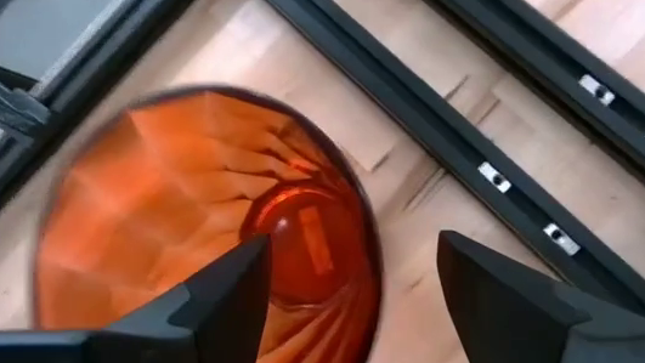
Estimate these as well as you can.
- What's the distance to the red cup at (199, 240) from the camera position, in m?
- The red cup at (199, 240) sits about 0.213 m away.
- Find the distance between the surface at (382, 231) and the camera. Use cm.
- About 19.7 cm from the camera.
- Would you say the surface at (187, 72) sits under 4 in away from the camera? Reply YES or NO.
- NO
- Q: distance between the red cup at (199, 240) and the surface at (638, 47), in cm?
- That's roughly 23.5 cm.
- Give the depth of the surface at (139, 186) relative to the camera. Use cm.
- That's 22.0 cm.
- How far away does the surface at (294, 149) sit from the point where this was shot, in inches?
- Estimated at 8.1 in.
